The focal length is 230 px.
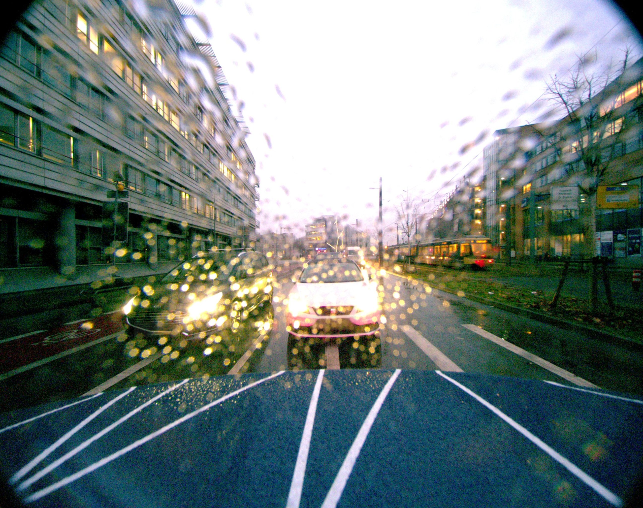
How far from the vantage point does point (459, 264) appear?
71.3 feet

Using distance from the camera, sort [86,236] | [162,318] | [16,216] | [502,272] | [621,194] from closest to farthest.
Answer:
[162,318], [16,216], [86,236], [502,272], [621,194]

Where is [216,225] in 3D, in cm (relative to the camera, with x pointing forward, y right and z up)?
(2697, -1273, 376)

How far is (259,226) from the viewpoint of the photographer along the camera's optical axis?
5286cm

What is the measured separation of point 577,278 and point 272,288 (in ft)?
61.5

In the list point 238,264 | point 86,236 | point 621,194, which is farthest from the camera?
point 621,194

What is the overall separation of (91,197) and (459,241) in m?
27.2

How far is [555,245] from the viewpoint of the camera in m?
39.0

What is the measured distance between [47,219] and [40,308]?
5.59m

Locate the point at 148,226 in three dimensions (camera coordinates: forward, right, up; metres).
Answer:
(16.73, -12.94, 2.22)

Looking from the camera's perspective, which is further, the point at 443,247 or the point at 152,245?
the point at 443,247

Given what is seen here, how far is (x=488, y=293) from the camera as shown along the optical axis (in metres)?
8.57

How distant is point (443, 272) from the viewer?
19646 mm

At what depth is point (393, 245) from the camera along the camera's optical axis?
49.0m

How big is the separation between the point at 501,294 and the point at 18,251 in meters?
19.9

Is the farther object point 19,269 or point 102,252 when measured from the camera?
point 102,252

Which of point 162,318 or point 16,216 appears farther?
point 16,216

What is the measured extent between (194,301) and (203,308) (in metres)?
0.34

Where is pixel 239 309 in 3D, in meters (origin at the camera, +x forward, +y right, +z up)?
(4.73, -1.75, -1.11)

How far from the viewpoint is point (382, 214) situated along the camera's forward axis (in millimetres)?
24022

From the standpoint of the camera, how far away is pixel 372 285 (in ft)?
16.0

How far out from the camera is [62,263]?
10825mm

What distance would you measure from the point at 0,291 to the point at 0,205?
11.7ft
